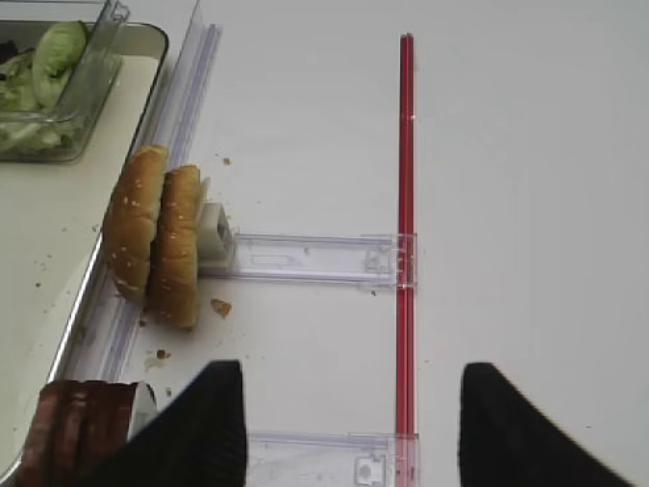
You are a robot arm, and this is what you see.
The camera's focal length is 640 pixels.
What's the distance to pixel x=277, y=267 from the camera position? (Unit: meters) Roughly 0.405 m
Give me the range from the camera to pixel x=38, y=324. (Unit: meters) Roughly 0.387 m
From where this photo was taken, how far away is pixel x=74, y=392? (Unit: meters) Roughly 0.301 m
